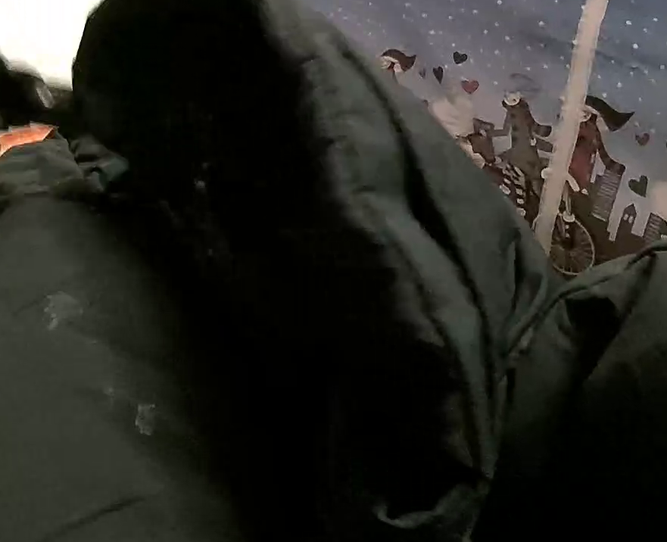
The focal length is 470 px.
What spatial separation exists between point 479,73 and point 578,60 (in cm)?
15.5

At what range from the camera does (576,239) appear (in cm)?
58.9

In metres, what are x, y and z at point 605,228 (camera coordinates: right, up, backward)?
(0.357, 0.073, -0.551)

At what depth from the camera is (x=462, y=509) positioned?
0.07 m

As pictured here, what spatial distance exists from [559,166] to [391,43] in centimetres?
37.2

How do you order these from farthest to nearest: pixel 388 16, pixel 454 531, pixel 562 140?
1. pixel 388 16
2. pixel 562 140
3. pixel 454 531

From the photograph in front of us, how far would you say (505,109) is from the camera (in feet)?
2.03

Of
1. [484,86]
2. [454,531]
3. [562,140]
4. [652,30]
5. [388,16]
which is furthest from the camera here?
[388,16]

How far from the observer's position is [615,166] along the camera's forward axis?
1.708 ft

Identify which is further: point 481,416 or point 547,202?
point 547,202

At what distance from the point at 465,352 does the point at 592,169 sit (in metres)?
0.59

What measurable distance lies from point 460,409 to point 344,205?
1.42 inches

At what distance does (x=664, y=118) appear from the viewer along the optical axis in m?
0.46

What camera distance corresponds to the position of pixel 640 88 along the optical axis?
1.538 ft

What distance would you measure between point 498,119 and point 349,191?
0.64 metres

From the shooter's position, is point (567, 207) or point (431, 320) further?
point (567, 207)

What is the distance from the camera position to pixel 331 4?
0.86 meters

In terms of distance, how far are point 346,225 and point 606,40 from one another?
2.026 ft

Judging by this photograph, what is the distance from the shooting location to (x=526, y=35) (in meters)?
0.56

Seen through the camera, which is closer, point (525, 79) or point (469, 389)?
point (469, 389)

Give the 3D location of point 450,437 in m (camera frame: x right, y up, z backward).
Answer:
(0.018, -0.025, -0.067)

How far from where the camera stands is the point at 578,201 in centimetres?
57.1

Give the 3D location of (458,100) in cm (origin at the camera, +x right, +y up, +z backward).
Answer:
(18.3, 27.3, -67.7)
